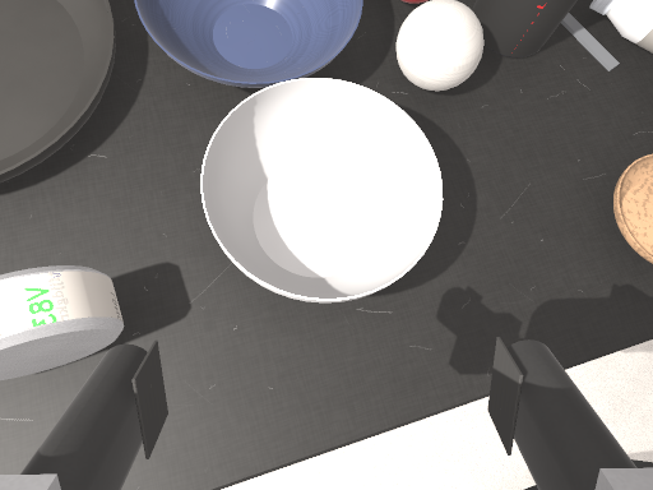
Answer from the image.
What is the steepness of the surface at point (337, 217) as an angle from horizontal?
0 deg
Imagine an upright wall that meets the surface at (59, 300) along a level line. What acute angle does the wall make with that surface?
53 deg
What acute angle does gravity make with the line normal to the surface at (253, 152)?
59 deg
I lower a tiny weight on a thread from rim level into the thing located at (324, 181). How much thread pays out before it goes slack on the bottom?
0.058 metres
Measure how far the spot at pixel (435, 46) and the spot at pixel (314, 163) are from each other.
0.114 metres
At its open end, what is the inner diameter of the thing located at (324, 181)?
0.138 metres
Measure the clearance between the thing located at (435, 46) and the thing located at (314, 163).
0.057 metres
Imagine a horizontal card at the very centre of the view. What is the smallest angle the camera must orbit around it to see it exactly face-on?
19 deg
